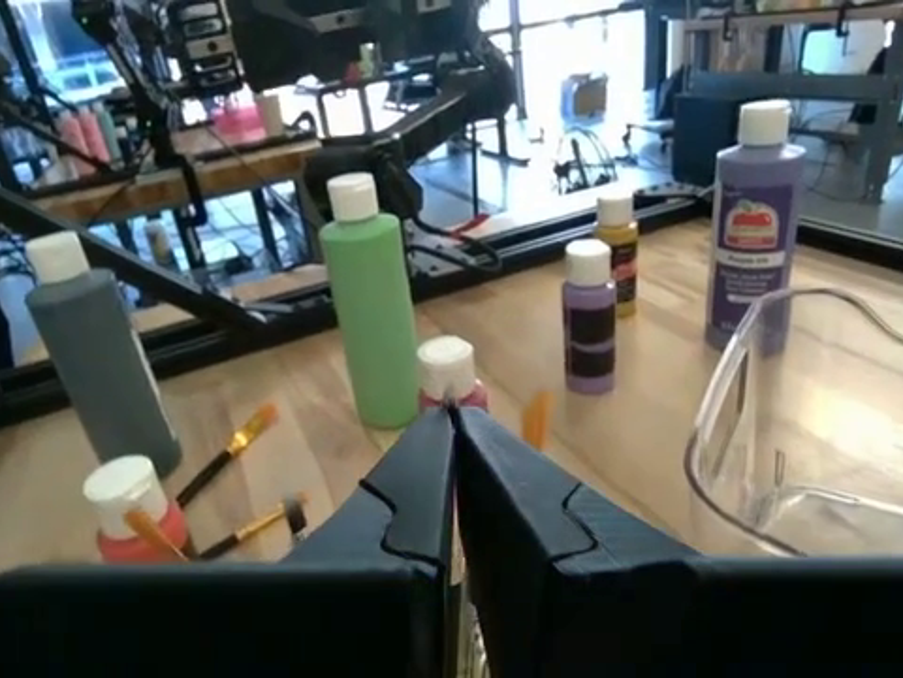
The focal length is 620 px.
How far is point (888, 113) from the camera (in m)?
2.665
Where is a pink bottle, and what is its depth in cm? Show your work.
Location: (450, 379)
Edge pixels: (420, 372), (475, 372)
Apparent span = 475 − 420 = 55 px
True span ≈ 2.6 cm
Depth = focal length × true span ÷ apparent span = 620 × 2.6 ÷ 55 = 29.3 cm
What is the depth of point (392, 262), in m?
0.365
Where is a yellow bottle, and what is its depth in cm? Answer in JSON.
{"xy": [617, 198], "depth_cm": 45.9}
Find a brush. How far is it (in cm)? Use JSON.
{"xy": [262, 420], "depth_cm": 43.5}
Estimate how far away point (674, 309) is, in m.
0.492
